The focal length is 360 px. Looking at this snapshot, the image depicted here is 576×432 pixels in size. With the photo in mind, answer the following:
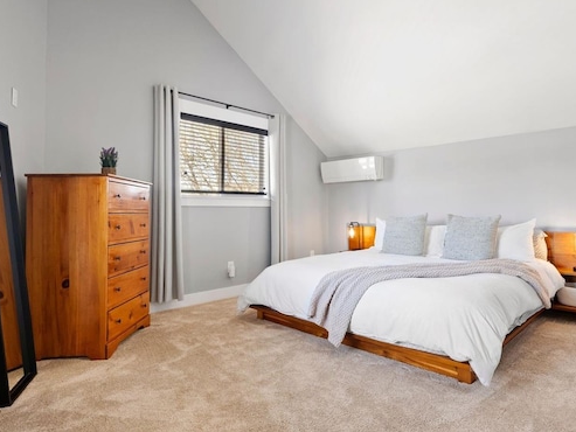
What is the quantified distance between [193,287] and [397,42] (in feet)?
10.5

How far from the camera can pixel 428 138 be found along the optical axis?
13.8 ft

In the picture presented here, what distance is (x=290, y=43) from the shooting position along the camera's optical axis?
392 cm

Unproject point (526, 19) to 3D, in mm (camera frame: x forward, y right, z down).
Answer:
(2593, 1802, -1485)

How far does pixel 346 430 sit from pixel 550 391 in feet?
3.80

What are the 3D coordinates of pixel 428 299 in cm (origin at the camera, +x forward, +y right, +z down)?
(208, 84, 50)

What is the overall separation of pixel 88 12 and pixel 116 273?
237cm

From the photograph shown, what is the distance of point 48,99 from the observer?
319 cm

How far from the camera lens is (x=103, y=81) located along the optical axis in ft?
11.4

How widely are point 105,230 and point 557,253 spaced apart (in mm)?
3899

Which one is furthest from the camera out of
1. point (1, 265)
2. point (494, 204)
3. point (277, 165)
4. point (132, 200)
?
point (277, 165)

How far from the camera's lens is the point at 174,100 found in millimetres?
3758

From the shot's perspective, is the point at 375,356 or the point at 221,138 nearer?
the point at 375,356

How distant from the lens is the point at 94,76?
3.41m

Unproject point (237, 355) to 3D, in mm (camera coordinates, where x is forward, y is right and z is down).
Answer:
(2527, -334, 959)

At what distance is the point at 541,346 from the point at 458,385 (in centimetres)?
102

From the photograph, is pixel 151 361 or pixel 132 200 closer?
pixel 151 361

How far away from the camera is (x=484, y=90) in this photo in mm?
3323

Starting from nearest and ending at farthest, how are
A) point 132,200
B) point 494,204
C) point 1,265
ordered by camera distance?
1. point 1,265
2. point 132,200
3. point 494,204

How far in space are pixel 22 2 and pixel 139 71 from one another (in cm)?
101

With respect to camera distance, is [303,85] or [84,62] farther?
[303,85]

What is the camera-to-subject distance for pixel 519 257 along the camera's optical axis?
3.13m

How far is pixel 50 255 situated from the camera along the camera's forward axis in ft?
8.40
